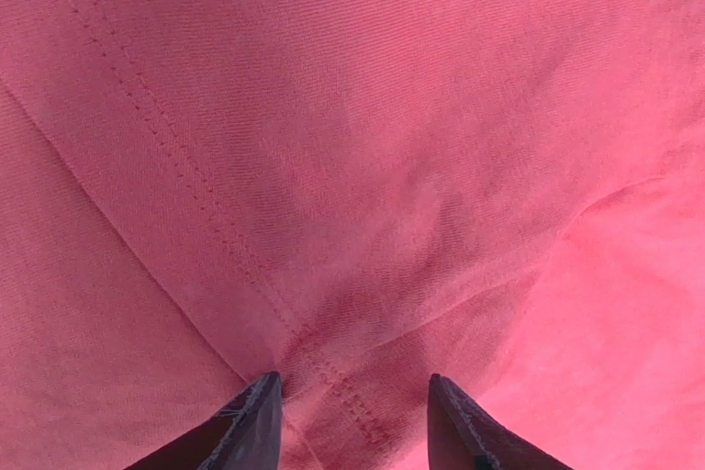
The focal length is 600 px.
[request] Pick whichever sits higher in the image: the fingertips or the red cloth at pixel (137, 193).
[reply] the red cloth at pixel (137, 193)
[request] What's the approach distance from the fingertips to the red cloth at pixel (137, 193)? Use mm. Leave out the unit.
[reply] 14
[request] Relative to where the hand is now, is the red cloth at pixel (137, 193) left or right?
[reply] left
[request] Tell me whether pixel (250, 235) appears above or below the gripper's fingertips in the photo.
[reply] above
